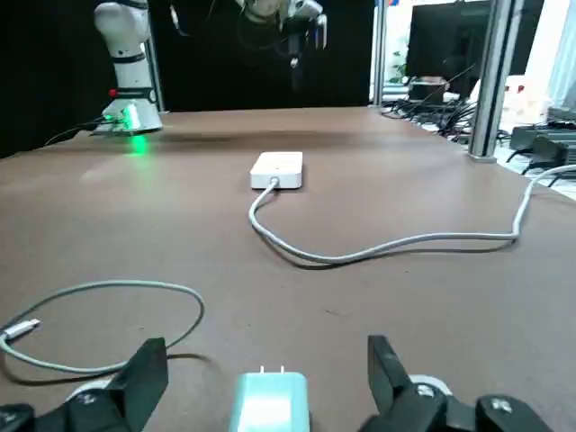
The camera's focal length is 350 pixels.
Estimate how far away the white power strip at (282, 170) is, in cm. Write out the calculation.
Physical span ~ 8.7 cm
Edge pixels: (251, 170), (301, 170)
Apparent span = 301 - 251 = 50 px
Distance = focal length * physical span / apparent span = 350 * 8.7 / 50 = 60.9 cm
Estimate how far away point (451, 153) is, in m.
0.807
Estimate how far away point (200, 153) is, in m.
0.884
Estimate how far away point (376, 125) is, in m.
1.231
